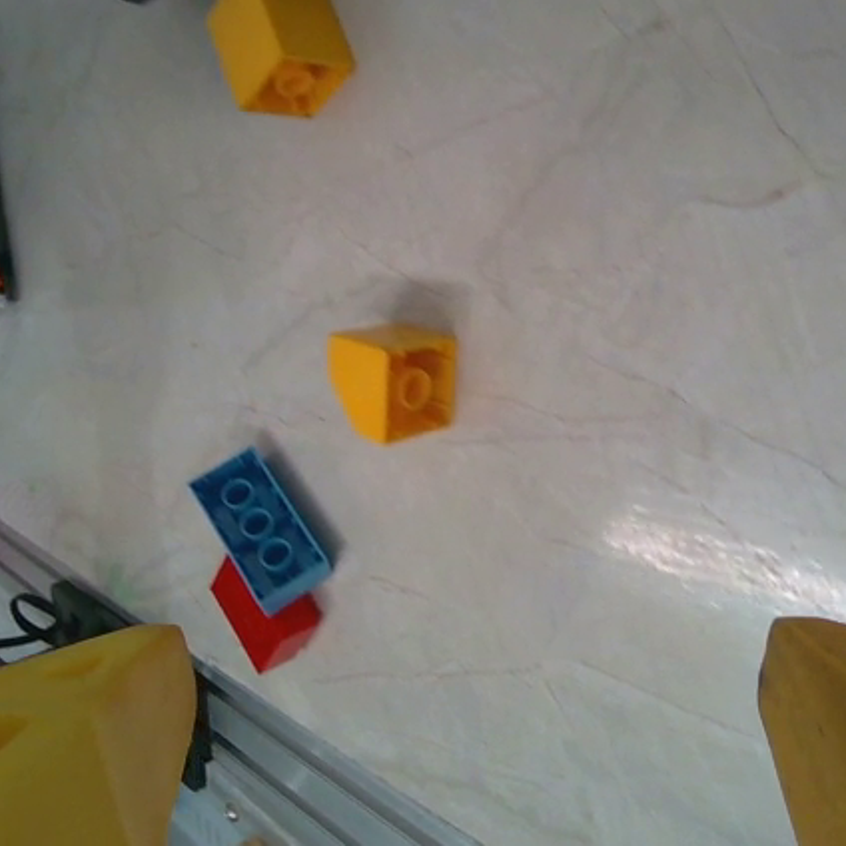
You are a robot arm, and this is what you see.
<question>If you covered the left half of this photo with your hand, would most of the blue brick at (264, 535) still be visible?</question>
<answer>no</answer>
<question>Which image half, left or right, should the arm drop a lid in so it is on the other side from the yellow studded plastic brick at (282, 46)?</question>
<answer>right</answer>
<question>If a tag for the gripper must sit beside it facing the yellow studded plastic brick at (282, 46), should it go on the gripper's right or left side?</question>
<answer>left</answer>
